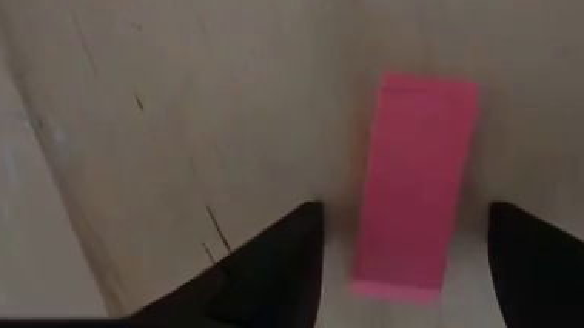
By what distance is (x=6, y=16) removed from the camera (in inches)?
4.27

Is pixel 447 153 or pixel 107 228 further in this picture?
pixel 107 228

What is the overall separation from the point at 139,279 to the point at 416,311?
0.062 meters

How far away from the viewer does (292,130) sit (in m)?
0.106

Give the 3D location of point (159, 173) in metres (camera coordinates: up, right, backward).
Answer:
(-0.002, -0.028, -0.112)

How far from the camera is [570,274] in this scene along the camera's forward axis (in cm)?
6.7

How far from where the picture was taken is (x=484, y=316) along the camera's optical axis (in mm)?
109

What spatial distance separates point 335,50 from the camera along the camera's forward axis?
101 millimetres

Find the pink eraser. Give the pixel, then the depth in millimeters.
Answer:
(412, 187), 99 millimeters

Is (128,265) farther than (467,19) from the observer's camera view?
Yes

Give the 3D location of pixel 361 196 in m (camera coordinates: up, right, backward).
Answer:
(-0.007, 0.015, -0.107)

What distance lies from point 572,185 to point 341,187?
5.0cm

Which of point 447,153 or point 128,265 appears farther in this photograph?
point 128,265

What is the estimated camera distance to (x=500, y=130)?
0.099 m

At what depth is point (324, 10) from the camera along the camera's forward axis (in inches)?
3.90

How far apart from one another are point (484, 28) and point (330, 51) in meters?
0.032

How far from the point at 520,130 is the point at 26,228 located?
0.109 m

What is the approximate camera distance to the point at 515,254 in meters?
0.085
